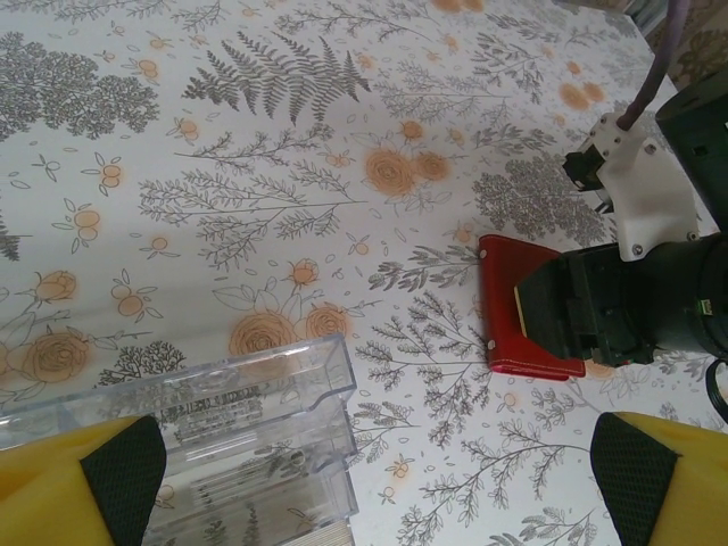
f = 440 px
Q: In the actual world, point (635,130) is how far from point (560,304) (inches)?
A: ~4.0 in
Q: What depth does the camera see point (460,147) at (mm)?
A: ~399 mm
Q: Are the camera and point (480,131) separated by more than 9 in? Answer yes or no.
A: Yes
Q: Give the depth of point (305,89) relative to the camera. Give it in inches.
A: ~14.3 in
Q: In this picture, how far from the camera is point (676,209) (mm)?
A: ~233 mm
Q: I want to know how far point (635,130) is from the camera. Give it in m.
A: ~0.228 m
